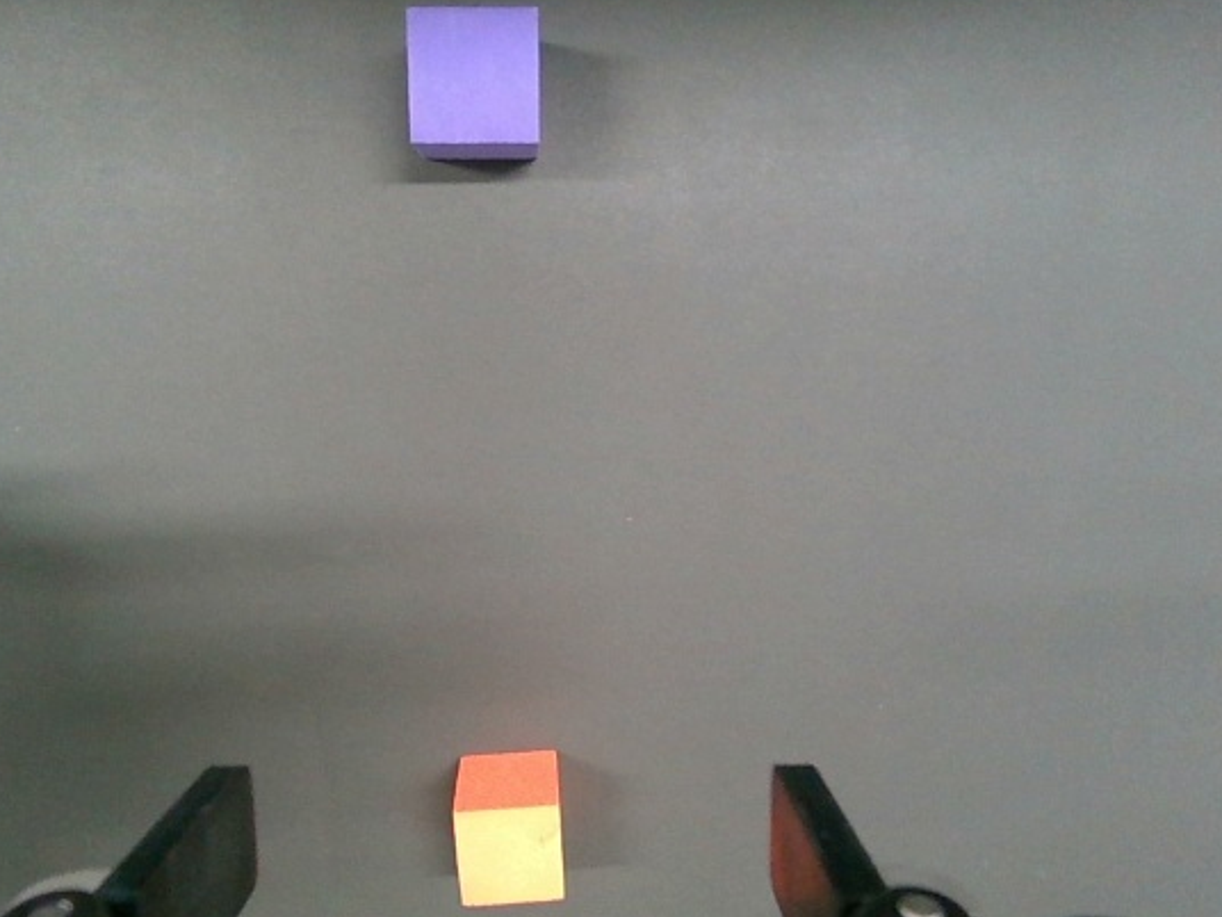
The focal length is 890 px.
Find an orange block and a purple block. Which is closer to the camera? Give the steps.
Orange block: at (509, 801), depth ≈ 51.1 cm
Purple block: at (473, 71), depth ≈ 41.3 cm
Compare the depths: 41.3 < 51.1
Closer to the camera: purple block
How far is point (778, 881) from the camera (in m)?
0.144
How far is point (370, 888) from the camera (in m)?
0.574
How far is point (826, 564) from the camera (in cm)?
53.3
